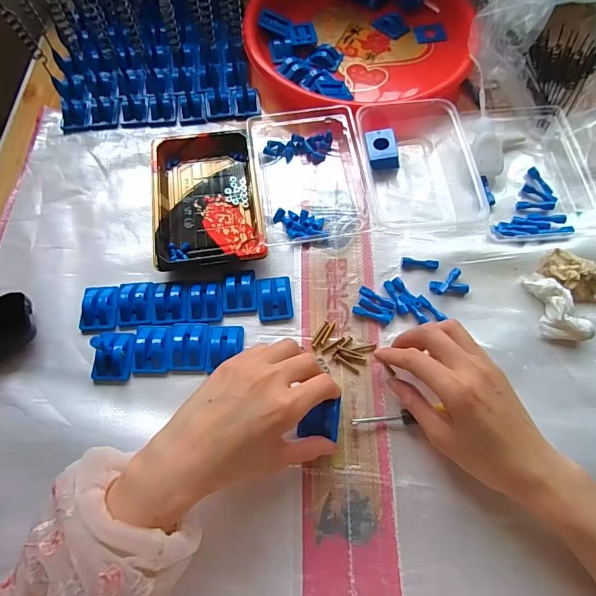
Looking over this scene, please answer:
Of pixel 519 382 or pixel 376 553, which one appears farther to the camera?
pixel 519 382

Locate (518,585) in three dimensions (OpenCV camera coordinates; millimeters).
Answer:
(167, 218, 324)

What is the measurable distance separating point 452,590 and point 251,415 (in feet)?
0.695

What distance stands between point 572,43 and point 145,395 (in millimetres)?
690

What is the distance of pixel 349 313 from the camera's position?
1.316 feet

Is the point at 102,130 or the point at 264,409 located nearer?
the point at 264,409

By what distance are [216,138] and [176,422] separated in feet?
1.037

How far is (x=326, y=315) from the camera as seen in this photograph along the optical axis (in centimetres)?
40.1

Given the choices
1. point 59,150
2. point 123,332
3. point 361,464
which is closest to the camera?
point 361,464

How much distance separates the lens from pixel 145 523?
262 mm

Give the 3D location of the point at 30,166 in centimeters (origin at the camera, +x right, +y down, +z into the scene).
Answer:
(-32.0, -15.7, 46.4)

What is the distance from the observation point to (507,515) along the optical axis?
0.336 metres

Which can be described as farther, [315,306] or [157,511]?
[315,306]

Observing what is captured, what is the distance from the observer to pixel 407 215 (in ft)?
1.478

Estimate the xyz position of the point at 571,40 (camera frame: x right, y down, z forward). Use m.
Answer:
(0.371, -0.351, 0.536)

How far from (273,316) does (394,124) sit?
0.283m

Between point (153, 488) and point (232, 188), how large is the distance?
0.304 m

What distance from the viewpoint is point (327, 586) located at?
0.319 meters

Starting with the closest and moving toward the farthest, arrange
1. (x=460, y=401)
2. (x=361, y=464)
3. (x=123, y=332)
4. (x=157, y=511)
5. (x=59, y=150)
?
1. (x=157, y=511)
2. (x=460, y=401)
3. (x=361, y=464)
4. (x=123, y=332)
5. (x=59, y=150)

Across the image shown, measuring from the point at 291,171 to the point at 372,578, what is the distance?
1.301 ft

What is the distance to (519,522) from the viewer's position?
33.4cm

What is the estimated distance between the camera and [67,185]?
455 mm

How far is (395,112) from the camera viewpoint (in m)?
0.469
